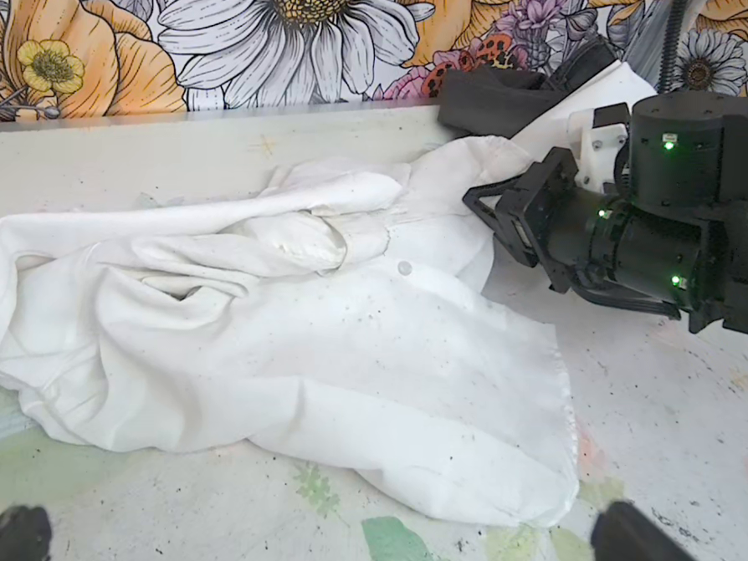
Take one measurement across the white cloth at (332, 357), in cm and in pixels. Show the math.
True size ≈ 41.0 cm
Edges: (21, 405), (549, 325)
Size in the image = √((549 − 21)² + (405 − 325)²) = 534 px
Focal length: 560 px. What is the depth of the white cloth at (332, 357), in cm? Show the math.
Distance = focal length × true size ÷ size in the image = 560 × 41.0 ÷ 534 = 43.0 cm
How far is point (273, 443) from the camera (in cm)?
37.3
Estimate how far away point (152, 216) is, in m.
0.405
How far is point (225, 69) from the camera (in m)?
0.645
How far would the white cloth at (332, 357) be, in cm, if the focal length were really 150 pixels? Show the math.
Distance = focal length × true size ÷ size in the image = 150 × 41.0 ÷ 534 = 11.5 cm
